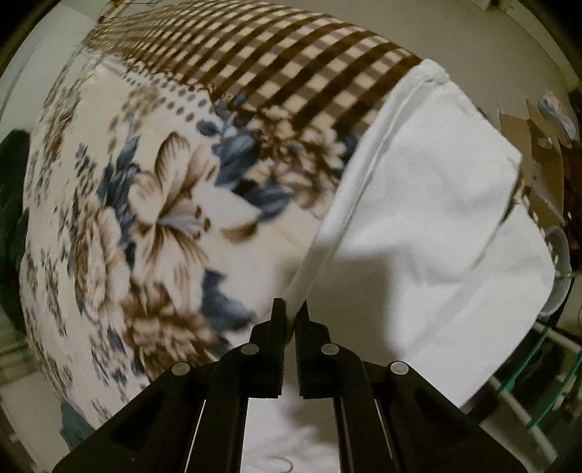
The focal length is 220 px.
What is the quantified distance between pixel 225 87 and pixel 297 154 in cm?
10.6

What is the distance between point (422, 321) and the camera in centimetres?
15.2

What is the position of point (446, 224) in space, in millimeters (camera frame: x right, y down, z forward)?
(123, -18, 144)

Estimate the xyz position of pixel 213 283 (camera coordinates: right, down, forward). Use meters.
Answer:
(-0.062, 0.030, 0.178)

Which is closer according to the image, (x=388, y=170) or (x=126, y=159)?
(x=388, y=170)

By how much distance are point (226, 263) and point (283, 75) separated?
0.564 feet

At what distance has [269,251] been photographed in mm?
168

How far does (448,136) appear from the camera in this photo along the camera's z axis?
139 millimetres

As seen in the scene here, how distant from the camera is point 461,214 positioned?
0.141 m

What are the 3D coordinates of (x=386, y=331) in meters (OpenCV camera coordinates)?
(0.076, 0.066, 0.155)

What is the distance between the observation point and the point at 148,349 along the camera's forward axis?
0.654ft

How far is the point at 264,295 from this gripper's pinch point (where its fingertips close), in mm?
46

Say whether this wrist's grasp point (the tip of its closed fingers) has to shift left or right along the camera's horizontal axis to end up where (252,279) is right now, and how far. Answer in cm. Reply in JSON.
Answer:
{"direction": "left", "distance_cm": 2.9}

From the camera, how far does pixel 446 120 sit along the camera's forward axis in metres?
0.138

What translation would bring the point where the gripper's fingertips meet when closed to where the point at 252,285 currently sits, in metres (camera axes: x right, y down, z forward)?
(-0.029, -0.007, 0.043)

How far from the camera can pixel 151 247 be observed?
188mm

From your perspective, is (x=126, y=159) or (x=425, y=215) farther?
(x=126, y=159)

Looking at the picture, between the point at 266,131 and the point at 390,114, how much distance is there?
0.316ft

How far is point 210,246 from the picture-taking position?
17.6 centimetres

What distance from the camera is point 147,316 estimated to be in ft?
0.643

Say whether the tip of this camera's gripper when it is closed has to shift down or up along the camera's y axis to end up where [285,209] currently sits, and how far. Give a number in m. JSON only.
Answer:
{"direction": "up", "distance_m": 0.064}

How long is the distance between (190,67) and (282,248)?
0.755ft

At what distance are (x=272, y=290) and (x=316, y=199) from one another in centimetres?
7.5

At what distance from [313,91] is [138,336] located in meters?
0.304
